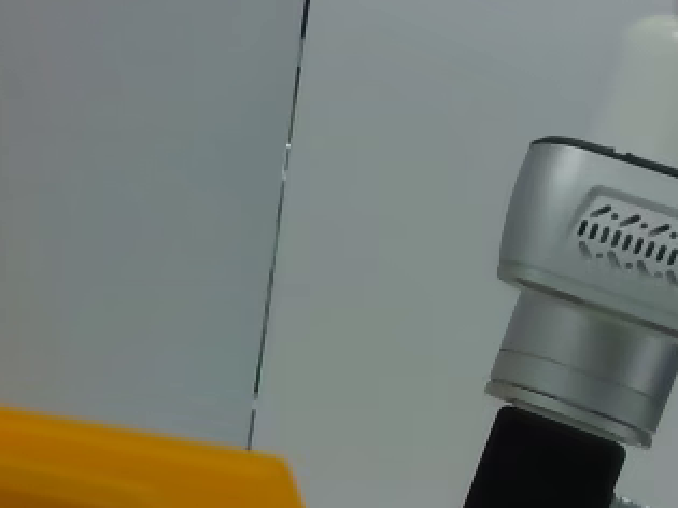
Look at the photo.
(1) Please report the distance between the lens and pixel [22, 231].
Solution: 27.0 in.
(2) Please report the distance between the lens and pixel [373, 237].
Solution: 35.7 in.
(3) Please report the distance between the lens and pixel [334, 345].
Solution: 35.9 in.
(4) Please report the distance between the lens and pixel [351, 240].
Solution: 35.9 in.
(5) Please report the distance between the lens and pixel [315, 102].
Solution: 36.6 in.
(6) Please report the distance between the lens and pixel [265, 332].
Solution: 36.7 in.
